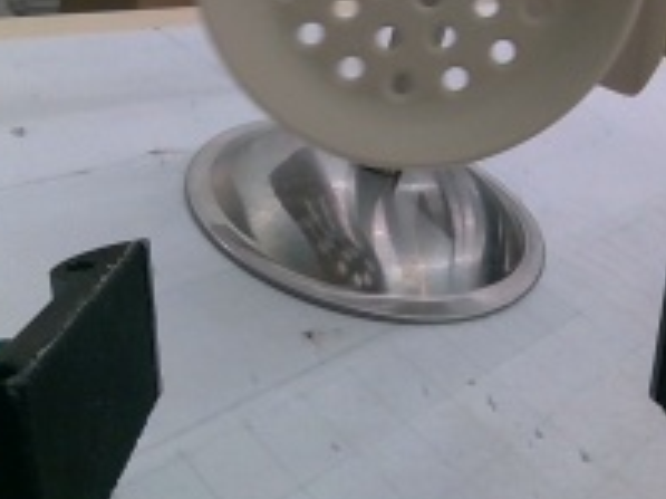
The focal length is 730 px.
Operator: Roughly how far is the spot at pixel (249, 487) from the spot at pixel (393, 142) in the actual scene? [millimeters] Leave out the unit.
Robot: 118
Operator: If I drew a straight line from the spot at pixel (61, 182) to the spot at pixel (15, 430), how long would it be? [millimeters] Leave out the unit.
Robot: 221
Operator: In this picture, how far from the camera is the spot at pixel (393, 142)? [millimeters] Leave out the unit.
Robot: 239
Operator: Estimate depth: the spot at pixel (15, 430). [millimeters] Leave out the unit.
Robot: 68
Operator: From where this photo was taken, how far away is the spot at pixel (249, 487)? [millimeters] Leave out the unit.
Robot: 180
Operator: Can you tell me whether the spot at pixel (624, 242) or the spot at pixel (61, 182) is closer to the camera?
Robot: spot at pixel (61, 182)
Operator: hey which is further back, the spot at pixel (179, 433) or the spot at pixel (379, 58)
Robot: spot at pixel (379, 58)
